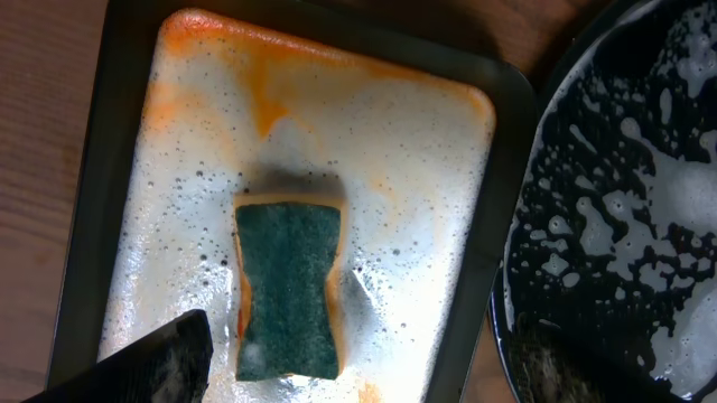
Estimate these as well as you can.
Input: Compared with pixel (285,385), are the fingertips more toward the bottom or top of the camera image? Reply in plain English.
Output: The fingertips are closer to the top edge than pixel (285,385).
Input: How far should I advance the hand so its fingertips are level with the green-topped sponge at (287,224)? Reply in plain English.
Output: The forward offset of the green-topped sponge at (287,224) from the gripper's fingertips along the gripper's axis is 7.4 centimeters.
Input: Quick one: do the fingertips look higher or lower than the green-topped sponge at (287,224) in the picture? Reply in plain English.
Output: In the picture, the fingertips appear lower than the green-topped sponge at (287,224).
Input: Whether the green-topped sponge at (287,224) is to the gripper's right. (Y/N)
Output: N
